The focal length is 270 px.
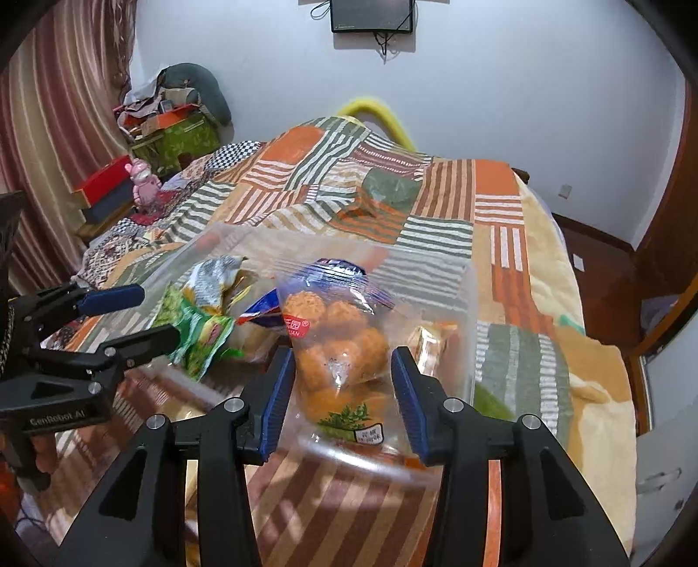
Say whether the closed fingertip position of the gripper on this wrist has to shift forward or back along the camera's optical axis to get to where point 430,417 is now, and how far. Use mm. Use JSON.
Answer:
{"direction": "back", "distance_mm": 55}

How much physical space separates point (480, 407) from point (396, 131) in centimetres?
147.0

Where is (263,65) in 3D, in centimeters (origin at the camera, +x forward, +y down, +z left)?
(106.8, -125.2, 43.5)

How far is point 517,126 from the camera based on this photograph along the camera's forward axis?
3.283 ft

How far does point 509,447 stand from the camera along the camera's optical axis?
0.198 ft

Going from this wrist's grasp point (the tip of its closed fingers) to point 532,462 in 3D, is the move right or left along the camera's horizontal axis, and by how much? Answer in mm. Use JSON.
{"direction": "right", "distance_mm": 51}

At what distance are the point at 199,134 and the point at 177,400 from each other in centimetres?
165.2

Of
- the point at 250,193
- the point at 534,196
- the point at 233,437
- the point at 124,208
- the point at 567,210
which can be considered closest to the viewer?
the point at 233,437

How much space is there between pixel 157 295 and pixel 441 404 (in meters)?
0.30

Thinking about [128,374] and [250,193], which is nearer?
[128,374]

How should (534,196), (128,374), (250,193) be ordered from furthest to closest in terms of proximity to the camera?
1. (250,193)
2. (534,196)
3. (128,374)

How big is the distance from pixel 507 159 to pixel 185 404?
1.67m

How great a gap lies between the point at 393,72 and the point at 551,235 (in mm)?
1179

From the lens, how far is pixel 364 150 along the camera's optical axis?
0.63 metres

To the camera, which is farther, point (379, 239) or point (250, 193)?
point (250, 193)

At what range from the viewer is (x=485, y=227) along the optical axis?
1.383 feet

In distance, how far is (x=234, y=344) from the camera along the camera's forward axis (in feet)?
0.54

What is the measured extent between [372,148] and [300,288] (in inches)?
25.10

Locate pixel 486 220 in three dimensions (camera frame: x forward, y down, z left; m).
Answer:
(0.431, -0.128, -0.265)

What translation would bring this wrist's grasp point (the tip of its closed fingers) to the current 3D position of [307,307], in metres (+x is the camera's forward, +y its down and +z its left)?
(0.001, -0.028, 0.018)

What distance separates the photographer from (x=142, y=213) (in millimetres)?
790

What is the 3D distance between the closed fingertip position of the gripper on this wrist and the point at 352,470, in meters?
0.08

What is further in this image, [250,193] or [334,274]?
[250,193]

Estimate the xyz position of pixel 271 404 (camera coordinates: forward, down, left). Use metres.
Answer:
(0.079, 0.037, 0.023)

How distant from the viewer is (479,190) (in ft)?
1.59

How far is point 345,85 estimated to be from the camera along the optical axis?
1.12 meters

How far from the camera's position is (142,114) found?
102.2cm
